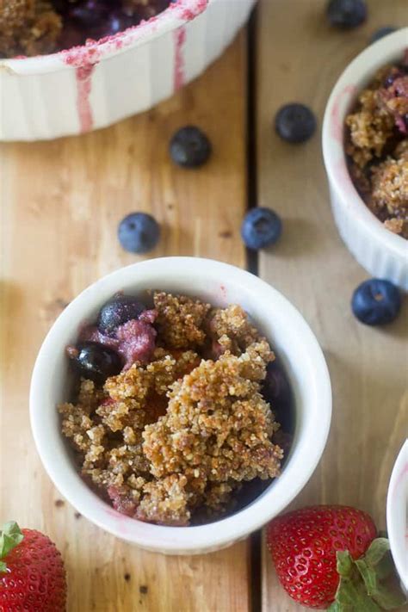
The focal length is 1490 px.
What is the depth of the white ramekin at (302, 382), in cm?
48.5
